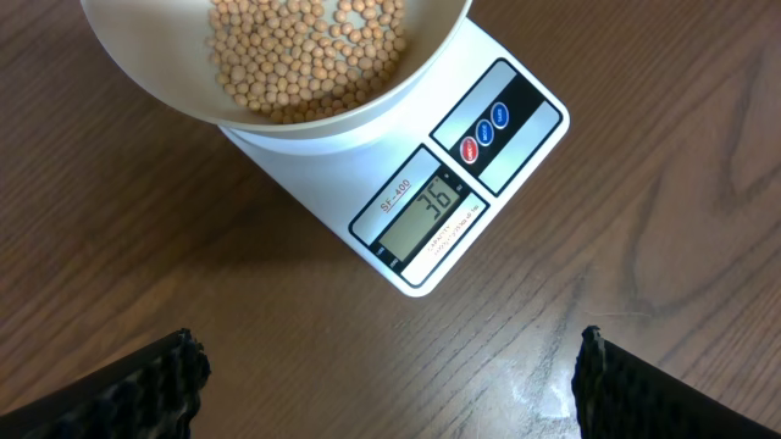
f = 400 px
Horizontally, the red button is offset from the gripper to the right.
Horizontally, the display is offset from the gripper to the right.
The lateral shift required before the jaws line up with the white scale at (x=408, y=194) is 8 millimetres to the right.
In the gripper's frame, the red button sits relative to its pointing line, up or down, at 7 millimetres up.
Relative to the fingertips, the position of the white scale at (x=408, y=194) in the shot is higher.
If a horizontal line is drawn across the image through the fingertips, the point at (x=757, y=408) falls below it.
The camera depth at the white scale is 237 millimetres.
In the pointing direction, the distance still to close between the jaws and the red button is 166 millimetres.
